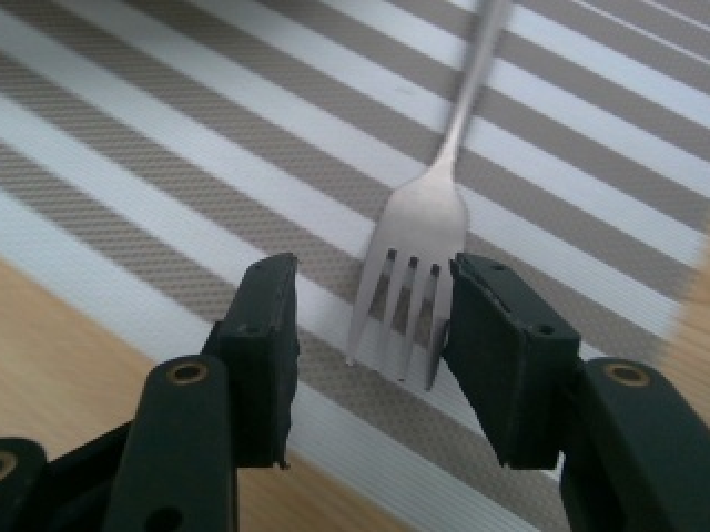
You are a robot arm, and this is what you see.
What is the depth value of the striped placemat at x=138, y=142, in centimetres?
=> Approximately 13.2 centimetres.
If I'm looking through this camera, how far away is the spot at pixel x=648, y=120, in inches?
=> Approximately 5.8 inches.
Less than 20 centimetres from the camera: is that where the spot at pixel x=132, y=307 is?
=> Yes.
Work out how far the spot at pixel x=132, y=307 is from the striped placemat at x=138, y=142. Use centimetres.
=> Approximately 4.7 centimetres.
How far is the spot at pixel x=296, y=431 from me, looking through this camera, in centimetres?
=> Approximately 11.4 centimetres.
